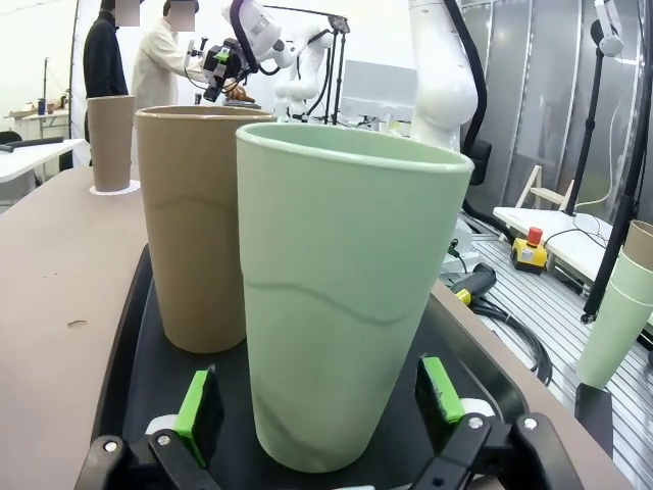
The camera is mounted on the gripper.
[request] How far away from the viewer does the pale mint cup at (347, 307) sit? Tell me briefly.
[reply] 4.5 inches.
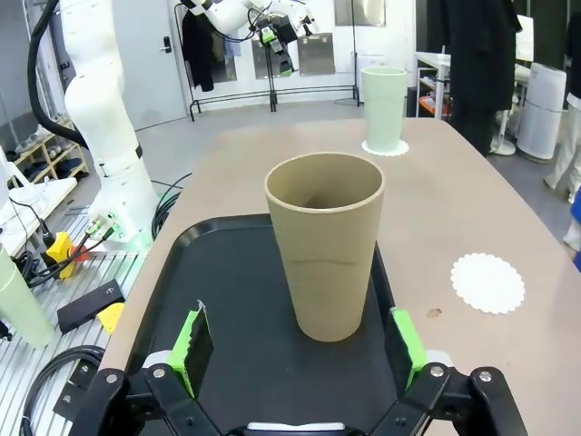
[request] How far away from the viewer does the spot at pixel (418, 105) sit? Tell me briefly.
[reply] 116.8 inches.
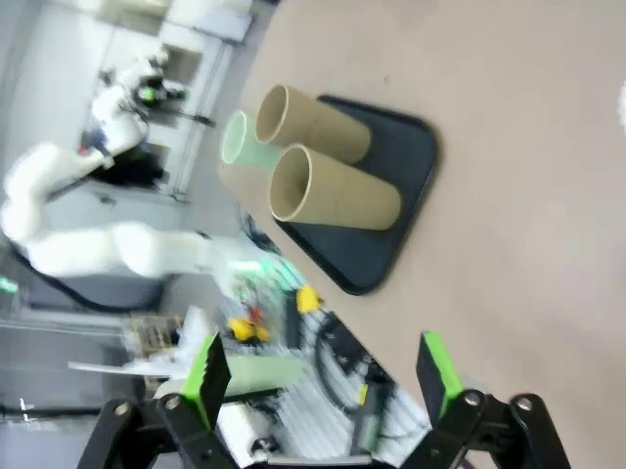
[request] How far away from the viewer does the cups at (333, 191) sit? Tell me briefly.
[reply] 14.7 inches.
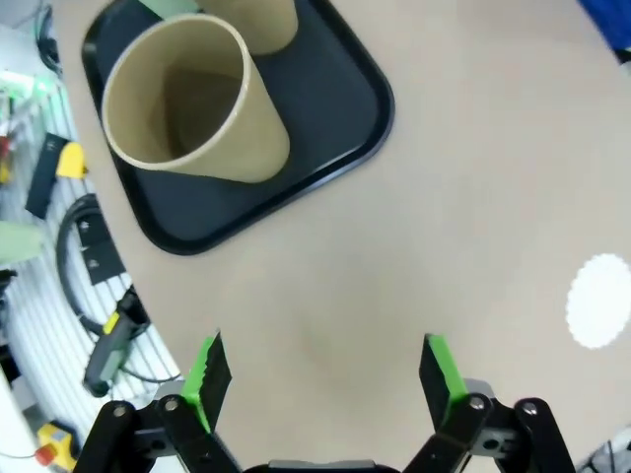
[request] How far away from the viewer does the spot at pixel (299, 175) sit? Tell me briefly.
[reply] 12.0 inches.
